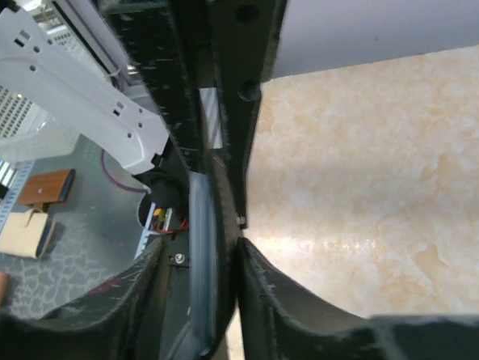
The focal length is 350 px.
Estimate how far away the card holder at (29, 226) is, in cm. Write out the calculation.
Actual size ≈ 8.7 cm
Edges: (17, 255), (36, 208)
Apparent size = sqrt((36 - 17)^2 + (255 - 208)^2) = 51 px
Distance from the camera = focal length * actual size / apparent size = 350 * 8.7 / 51 = 59.7 cm
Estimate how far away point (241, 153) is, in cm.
15.4
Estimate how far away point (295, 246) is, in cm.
44.7
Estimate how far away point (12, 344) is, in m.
0.038
